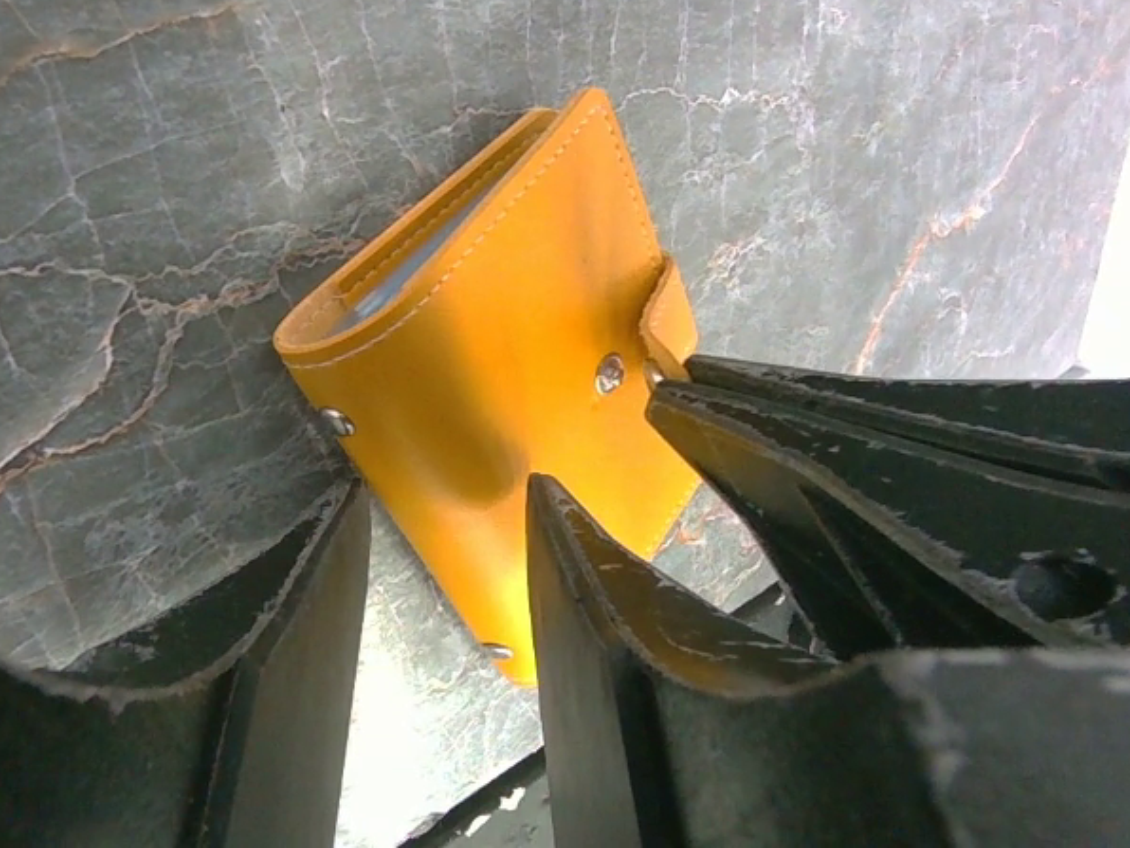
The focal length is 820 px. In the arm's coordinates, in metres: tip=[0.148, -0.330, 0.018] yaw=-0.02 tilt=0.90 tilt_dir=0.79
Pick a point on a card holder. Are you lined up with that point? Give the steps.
Card holder: pixel (486, 340)
Where the gripper would land if it went straight down: (440, 497)
Error right in the picture: about 0.002 m
Error up in the picture: about 0.030 m
Picture right, in the arm's axes = (cos(yaw), sin(yaw)) = (cos(-0.02), sin(-0.02)) = (1.000, -0.020)
Picture up, in the arm's axes = (-sin(yaw), cos(yaw)) = (0.020, 1.000)
Move = error right * picture right + error up * picture up = 0.002 * (1.000, -0.020) + 0.030 * (0.020, 1.000) = (0.003, 0.030) m
Goal = tip + move = (0.148, -0.330) + (0.003, 0.030) = (0.151, -0.300) m
Length of the move = sqrt(0.003^2 + 0.030^2) = 0.030 m
Lined up (within 0.02 m)? 0.030 >= 0.02, so no
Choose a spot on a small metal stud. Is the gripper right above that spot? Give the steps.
Small metal stud: pixel (607, 374)
Where the gripper would land if it went straight down: (440, 497)
Error right in the picture: about 0.037 m
Error up in the picture: about 0.018 m
Picture right, in the arm's axes = (cos(yaw), sin(yaw)) = (cos(-0.02), sin(-0.02)) = (1.000, -0.020)
Picture up, in the arm's axes = (-sin(yaw), cos(yaw)) = (0.020, 1.000)
Move = error right * picture right + error up * picture up = 0.037 * (1.000, -0.020) + 0.018 * (0.020, 1.000) = (0.037, 0.017) m
Goal = tip + move = (0.148, -0.330) + (0.037, 0.017) = (0.185, -0.313) m
Length of the move = sqrt(0.037^2 + 0.017^2) = 0.041 m
Lined up (within 0.02 m)? 0.041 >= 0.02, so no
